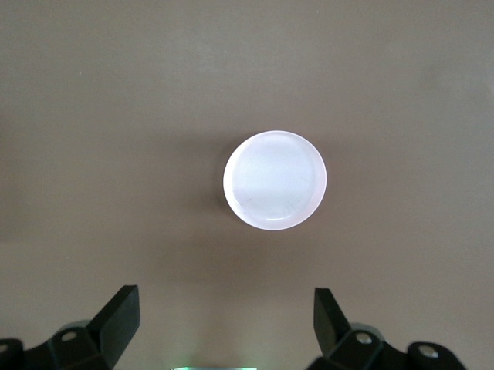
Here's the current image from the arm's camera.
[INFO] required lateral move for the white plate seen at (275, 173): Right.
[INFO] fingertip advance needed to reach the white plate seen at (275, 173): 39.0 centimeters.
